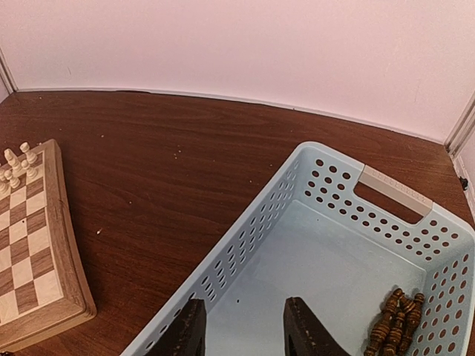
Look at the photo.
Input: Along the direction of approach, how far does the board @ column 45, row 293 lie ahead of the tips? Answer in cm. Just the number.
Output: 5.3
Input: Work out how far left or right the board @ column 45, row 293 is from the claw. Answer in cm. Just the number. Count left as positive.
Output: 19.5
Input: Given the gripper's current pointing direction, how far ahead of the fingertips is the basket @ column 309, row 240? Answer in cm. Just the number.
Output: 14.4
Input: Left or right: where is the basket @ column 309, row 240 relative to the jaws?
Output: right
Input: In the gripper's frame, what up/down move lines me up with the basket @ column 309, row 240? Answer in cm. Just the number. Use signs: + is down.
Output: 7.8
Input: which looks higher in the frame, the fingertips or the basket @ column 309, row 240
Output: the basket @ column 309, row 240
